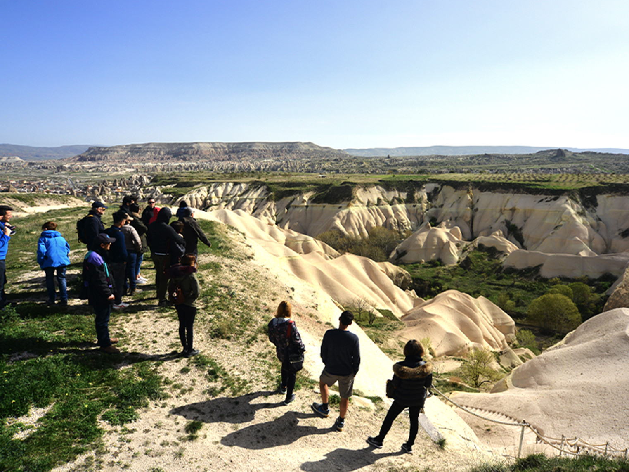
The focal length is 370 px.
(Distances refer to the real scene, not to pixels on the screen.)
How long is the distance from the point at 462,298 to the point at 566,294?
17.3 meters

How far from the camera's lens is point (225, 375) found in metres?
8.64

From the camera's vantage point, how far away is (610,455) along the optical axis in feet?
24.1

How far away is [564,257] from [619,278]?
730 cm

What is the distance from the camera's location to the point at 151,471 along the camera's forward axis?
5.80m

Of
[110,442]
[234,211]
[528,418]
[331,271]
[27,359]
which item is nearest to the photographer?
[110,442]

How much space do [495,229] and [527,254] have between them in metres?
18.3

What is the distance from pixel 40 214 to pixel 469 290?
47288 mm

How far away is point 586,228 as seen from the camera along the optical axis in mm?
60453

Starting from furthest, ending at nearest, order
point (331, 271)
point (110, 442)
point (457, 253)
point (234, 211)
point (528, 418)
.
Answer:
point (457, 253)
point (234, 211)
point (331, 271)
point (528, 418)
point (110, 442)

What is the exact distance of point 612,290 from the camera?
41041 millimetres

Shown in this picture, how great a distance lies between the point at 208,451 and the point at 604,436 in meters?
12.9

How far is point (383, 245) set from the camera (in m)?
69.7

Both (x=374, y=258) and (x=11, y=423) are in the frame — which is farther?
(x=374, y=258)

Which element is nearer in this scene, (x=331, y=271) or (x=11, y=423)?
(x=11, y=423)

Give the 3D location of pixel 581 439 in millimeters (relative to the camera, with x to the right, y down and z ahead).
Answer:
(8587, 6550, 11453)

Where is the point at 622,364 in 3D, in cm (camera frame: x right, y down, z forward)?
(1339, 560, 1534)

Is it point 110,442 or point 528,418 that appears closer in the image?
point 110,442

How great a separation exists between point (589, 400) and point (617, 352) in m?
4.69

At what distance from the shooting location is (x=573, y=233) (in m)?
59.3

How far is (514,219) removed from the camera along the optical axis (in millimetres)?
70028

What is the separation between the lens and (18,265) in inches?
580

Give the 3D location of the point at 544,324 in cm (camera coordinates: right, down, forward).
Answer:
(2486, 957, 3874)
